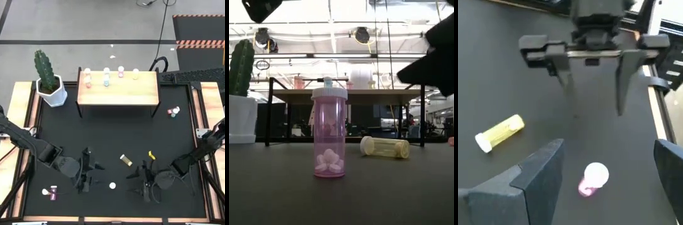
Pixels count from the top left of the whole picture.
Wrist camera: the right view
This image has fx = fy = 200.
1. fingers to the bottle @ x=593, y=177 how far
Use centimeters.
About 12.8 centimeters
